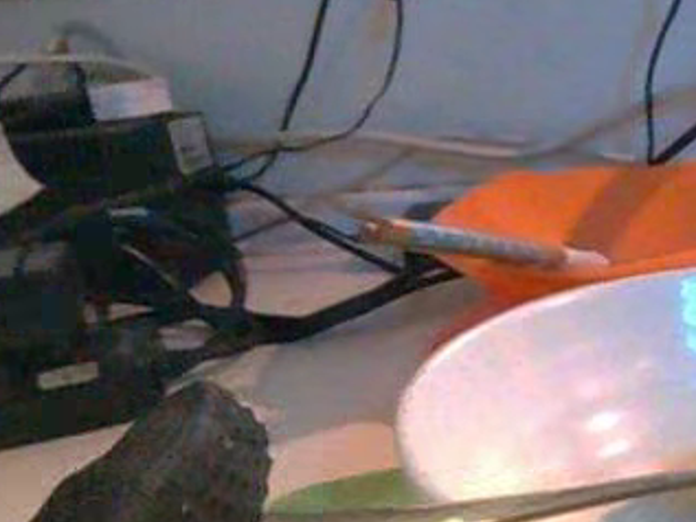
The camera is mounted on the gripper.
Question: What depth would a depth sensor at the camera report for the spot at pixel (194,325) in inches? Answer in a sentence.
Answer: I'd say 19.0 in.

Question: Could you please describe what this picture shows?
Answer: A cluttered pale surface holds black electrical equipment and tangled cables on the left, with an orange object, a slim pen-like stick and a shiny white rounded object on the right.

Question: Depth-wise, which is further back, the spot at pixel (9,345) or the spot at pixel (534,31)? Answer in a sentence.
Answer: My answer is the spot at pixel (534,31).

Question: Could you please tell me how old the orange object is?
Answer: I can't tell from the photo.

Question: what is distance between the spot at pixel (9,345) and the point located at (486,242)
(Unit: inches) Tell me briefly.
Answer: About 8.6 in apart.

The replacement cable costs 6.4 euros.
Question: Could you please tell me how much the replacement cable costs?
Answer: The replacement cable costs 6.4 euros.

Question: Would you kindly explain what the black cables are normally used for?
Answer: Cables like these normally carry power or signals between devices.

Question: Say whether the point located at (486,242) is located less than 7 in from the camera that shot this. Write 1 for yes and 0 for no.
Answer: 0

